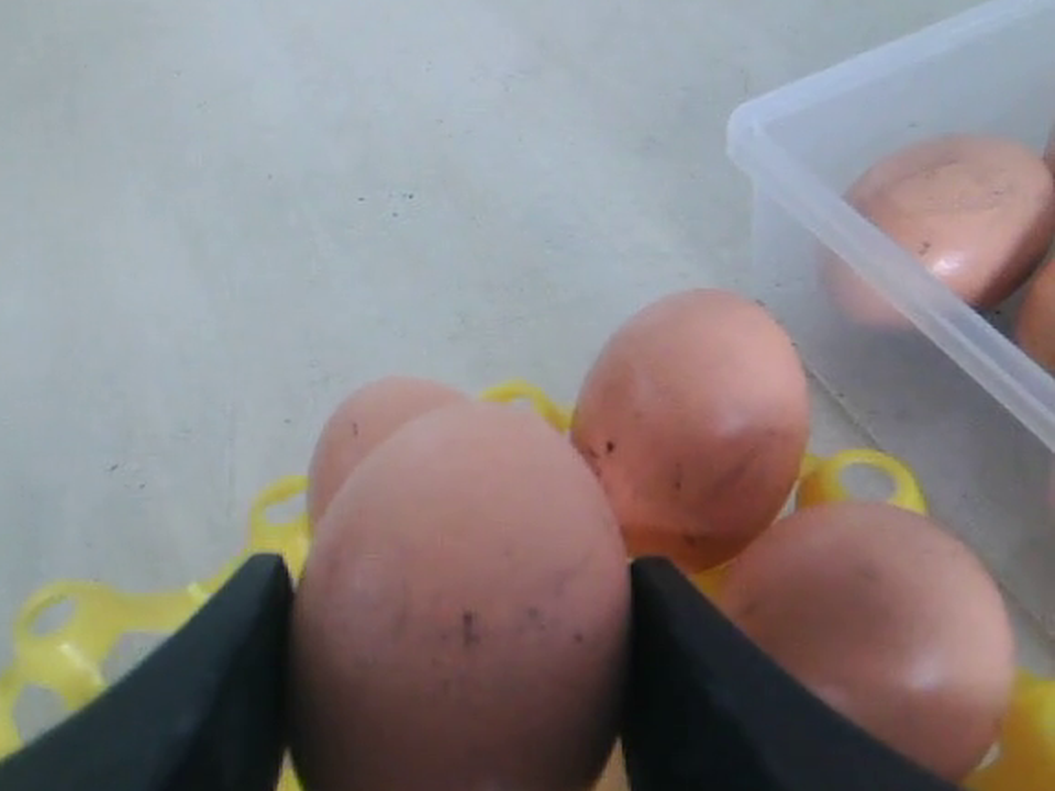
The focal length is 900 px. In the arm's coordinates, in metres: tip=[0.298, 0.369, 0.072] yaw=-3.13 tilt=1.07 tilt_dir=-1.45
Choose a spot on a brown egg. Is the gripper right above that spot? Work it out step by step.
Brown egg: pixel (459, 672)
Where the gripper would land: (461, 619)
Gap right in the image ~ 0.005 m
Gap up in the image ~ -0.019 m
Image right, in the arm's axes = (cos(yaw), sin(yaw)) = (cos(-3.13), sin(-3.13)) = (-1.000, -0.012)
Image up, in the arm's axes = (-sin(yaw), cos(yaw)) = (0.012, -1.000)
Move = gap right * image right + gap up * image up = 0.005 * (-1.000, -0.012) + (-0.019) * (0.012, -1.000) = (-0.005, 0.019) m
New position = tip + move = (0.298, 0.369) + (-0.005, 0.019) = (0.293, 0.388) m
Distance to move = sqrt((-0.005)**2 + 0.019**2) = 0.01965 m
Lined up (within 0.02 m)? 0.01965 < 0.02, so yes
